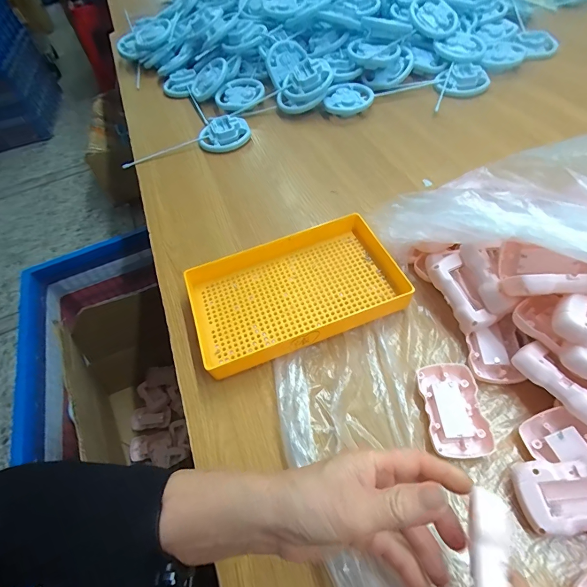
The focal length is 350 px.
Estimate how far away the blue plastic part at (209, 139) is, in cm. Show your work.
Endpoints: (122, 168), (248, 125)
Physical span ~ 25.3 cm
Apparent span = sqrt((248 - 122)**2 + (168 - 125)**2) = 133 px
Depth = focal length * physical span / apparent span = 350 * 25.3 / 133 = 66.6 cm
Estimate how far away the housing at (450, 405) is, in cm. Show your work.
Endpoints: (443, 363), (466, 459)
Physical span ~ 9.6 cm
Apparent span = sqrt((466 - 443)**2 + (459 - 363)**2) = 99 px
Depth = focal length * physical span / apparent span = 350 * 9.6 / 99 = 33.9 cm
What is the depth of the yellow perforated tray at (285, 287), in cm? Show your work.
Endpoints: (194, 327), (391, 256)
Physical span ~ 25.4 cm
Apparent span = sqrt((391 - 194)**2 + (327 - 256)**2) = 209 px
Depth = focal length * physical span / apparent span = 350 * 25.4 / 209 = 42.5 cm
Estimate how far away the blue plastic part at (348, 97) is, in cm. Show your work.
Endpoints: (322, 100), (373, 100)
Physical span ~ 10.1 cm
Apparent span = 373 - 322 = 51 px
Depth = focal length * physical span / apparent span = 350 * 10.1 / 51 = 69.3 cm
